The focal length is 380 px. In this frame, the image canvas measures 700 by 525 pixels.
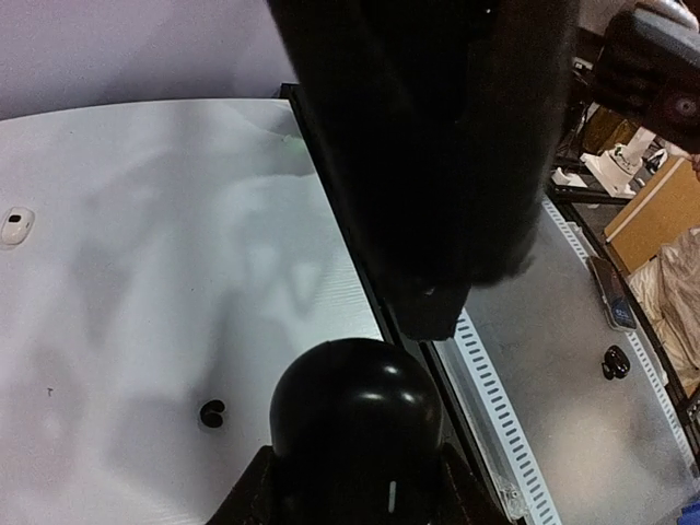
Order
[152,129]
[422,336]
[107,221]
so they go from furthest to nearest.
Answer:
[152,129]
[107,221]
[422,336]

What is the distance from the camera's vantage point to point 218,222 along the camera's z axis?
45.3 cm

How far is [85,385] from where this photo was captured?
292 millimetres

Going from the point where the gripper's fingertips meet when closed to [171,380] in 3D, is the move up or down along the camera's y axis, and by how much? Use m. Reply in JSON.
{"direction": "down", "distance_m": 0.057}

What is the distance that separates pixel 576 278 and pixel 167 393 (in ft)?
2.13

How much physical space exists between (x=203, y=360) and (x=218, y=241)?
0.502ft

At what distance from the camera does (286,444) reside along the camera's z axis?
0.07 meters

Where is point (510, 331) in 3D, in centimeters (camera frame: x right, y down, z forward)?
(22.6, 9.1, 46.9)

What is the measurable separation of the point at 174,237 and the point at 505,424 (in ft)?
1.48

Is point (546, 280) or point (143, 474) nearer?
point (143, 474)

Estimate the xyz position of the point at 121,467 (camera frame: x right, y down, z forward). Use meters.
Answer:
(-0.197, 0.181, 0.261)

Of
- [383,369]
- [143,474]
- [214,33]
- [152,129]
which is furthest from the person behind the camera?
[214,33]

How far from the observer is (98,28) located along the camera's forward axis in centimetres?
47.1

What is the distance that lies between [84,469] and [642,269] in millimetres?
1150

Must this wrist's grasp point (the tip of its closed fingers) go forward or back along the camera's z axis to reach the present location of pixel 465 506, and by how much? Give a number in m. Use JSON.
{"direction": "back", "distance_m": 0.030}

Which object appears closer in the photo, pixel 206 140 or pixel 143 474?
pixel 143 474

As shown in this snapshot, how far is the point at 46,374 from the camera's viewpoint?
11.10 inches

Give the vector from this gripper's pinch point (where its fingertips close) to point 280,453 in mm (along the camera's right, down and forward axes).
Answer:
(-16, -12, -17)

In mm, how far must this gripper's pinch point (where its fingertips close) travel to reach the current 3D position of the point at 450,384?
339

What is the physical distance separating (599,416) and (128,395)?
1.935ft

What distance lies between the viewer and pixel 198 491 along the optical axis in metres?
0.27

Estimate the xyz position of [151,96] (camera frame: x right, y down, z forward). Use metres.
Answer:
(-0.376, -0.328, 0.621)

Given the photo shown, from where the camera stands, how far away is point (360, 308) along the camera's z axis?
0.43m

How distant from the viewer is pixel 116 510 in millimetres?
236

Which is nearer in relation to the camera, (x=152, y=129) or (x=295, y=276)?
(x=295, y=276)

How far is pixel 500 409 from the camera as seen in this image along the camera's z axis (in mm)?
392

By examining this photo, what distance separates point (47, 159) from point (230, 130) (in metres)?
0.30
